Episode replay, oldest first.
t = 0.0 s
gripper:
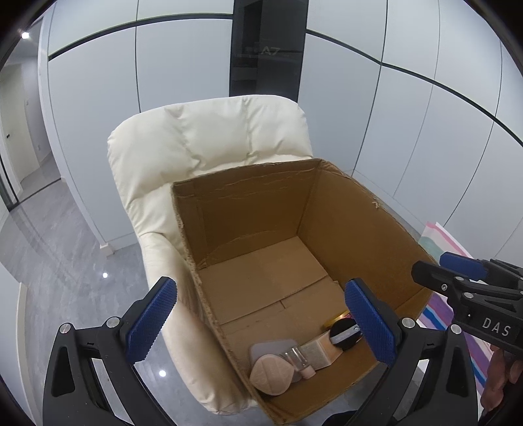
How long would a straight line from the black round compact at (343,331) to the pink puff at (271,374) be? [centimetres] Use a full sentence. The straight-line distance between the black round compact at (343,331) and the pink puff at (271,374) is 14 centimetres.
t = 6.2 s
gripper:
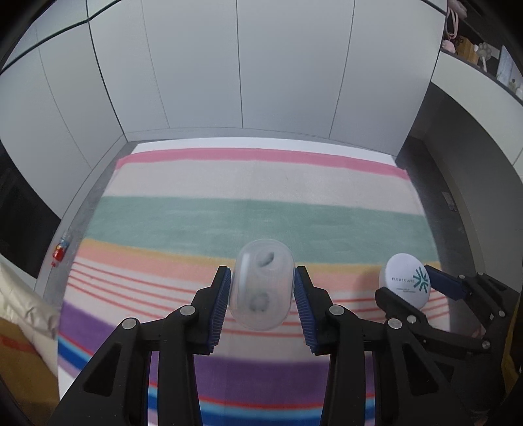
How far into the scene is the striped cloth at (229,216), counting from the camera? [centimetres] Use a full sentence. Along the camera's viewing axis, the striped cloth at (229,216) is 26 centimetres out.
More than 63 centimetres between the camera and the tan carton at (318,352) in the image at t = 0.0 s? no
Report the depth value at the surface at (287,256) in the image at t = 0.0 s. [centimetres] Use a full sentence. The z-distance from the camera to the surface at (287,256) in the image at t = 0.0 s is 46 centimetres.
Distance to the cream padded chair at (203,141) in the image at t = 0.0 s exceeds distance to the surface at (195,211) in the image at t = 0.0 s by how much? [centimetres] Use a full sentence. The cream padded chair at (203,141) in the image at t = 0.0 s is more remote from the camera than the surface at (195,211) in the image at t = 0.0 s by 11 centimetres.
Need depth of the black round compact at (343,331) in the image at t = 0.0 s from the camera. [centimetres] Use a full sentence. The camera is separated from the black round compact at (343,331) in the image at t = 0.0 s by 28 centimetres.
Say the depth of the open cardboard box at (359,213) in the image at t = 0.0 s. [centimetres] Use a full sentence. The open cardboard box at (359,213) in the image at t = 0.0 s has a depth from the camera of 32 centimetres.
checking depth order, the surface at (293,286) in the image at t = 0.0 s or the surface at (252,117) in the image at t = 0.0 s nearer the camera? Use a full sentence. Weighing the surface at (293,286) in the image at t = 0.0 s against the surface at (252,117) in the image at t = 0.0 s for camera distance, the nearer is the surface at (293,286) in the image at t = 0.0 s.
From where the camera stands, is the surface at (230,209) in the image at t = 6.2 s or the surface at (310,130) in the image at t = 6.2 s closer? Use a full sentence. Looking at the surface at (230,209) in the image at t = 6.2 s and the surface at (310,130) in the image at t = 6.2 s, the camera sits closer to the surface at (230,209) in the image at t = 6.2 s.
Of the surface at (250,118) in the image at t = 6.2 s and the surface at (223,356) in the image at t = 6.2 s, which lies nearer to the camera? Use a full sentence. Comparing the surface at (250,118) in the image at t = 6.2 s with the surface at (223,356) in the image at t = 6.2 s, the nearer to the camera is the surface at (223,356) in the image at t = 6.2 s.
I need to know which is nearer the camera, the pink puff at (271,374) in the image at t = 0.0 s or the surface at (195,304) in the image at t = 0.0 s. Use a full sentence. Of the two, the pink puff at (271,374) in the image at t = 0.0 s and the surface at (195,304) in the image at t = 0.0 s, the one nearest the camera is the pink puff at (271,374) in the image at t = 0.0 s.
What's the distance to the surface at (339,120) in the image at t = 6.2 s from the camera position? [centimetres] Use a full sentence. The image puts the surface at (339,120) in the image at t = 6.2 s at a depth of 87 centimetres.
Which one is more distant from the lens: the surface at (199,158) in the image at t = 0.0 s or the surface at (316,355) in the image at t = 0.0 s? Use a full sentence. Comparing how far the surface at (199,158) in the image at t = 0.0 s and the surface at (316,355) in the image at t = 0.0 s are from the camera, the farther is the surface at (199,158) in the image at t = 0.0 s.
